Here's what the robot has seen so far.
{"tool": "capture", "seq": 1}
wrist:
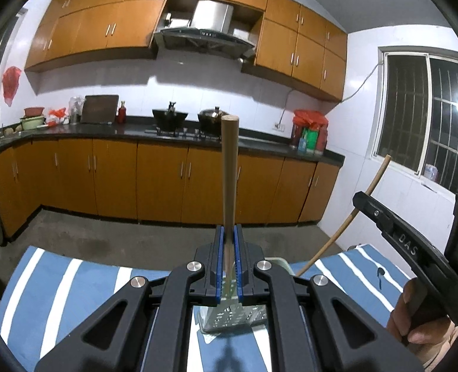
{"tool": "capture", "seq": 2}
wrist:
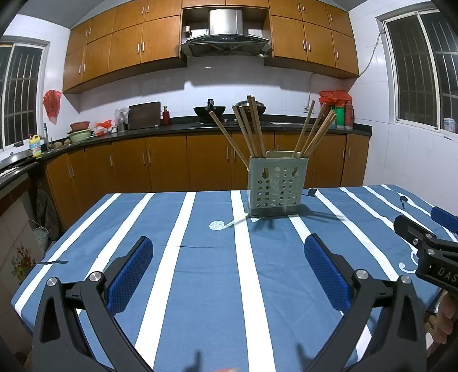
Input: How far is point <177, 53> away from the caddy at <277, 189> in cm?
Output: 168 cm
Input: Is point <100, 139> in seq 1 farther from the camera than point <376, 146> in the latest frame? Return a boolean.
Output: false
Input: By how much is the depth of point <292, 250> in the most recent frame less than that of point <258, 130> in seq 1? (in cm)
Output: 161 cm
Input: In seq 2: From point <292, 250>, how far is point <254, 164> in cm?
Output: 18 cm
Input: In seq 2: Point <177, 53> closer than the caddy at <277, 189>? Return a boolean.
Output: false
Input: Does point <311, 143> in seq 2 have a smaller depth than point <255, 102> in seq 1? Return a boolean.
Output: true
